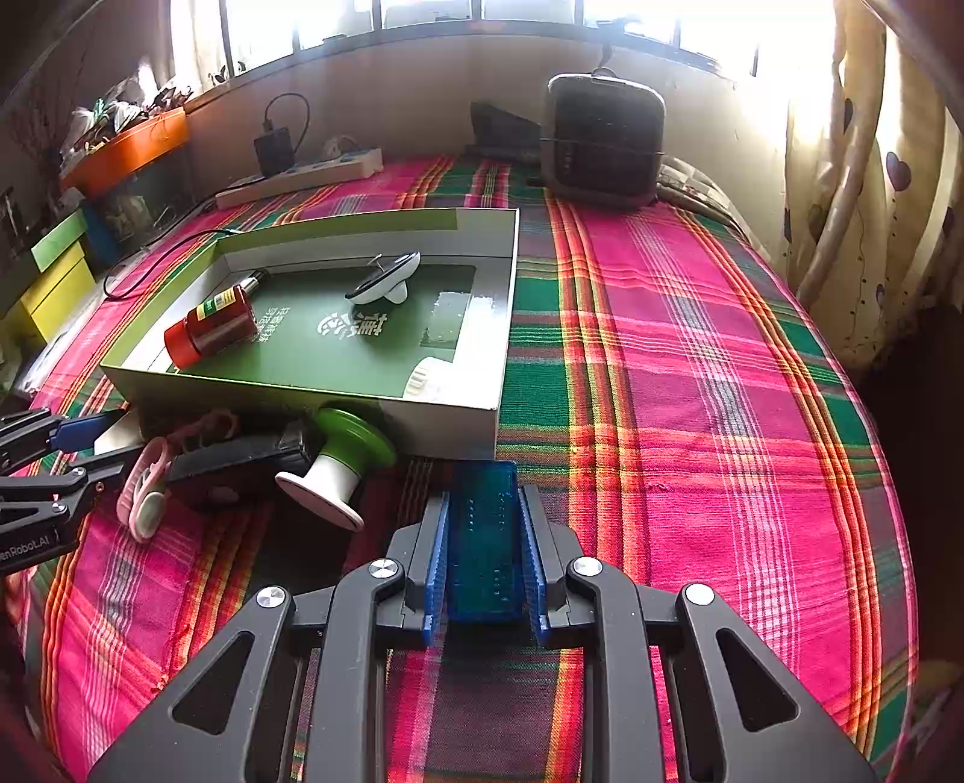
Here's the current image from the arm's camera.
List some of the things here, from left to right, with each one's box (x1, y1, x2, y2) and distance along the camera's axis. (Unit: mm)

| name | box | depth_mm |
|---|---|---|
| green and white box | [102, 208, 519, 459] | 131 |
| red bottle | [164, 270, 268, 370] | 164 |
| black power adapter | [254, 93, 310, 179] | 365 |
| green and white spool | [275, 408, 396, 532] | 117 |
| black portable speaker | [540, 72, 666, 208] | 261 |

